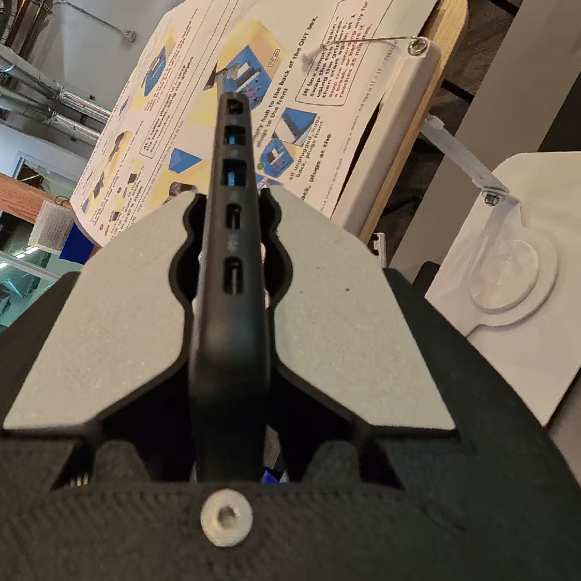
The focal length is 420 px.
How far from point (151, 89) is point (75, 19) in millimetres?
4484

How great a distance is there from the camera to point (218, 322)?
0.068m

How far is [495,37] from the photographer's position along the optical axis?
1.880 m

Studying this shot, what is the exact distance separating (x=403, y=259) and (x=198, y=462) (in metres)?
0.482

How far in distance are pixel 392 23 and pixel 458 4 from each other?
1.79 inches

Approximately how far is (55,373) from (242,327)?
1.28 inches

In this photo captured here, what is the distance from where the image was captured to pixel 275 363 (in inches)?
2.93

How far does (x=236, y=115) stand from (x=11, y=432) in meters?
0.105

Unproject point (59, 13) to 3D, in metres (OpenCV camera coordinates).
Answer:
(-2.304, -2.744, 3.496)

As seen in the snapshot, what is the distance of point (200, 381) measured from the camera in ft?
0.213

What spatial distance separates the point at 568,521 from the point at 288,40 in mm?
352

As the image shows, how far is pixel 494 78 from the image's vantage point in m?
0.488

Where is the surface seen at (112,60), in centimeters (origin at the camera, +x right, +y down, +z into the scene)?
(-183.0, -235.1, 374.7)

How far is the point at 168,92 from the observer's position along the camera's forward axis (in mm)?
377

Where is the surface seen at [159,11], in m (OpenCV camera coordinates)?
(-1.342, -2.841, 3.722)

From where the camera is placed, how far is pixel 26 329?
73mm

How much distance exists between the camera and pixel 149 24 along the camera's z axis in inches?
147.03

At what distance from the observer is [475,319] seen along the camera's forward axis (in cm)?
38.4
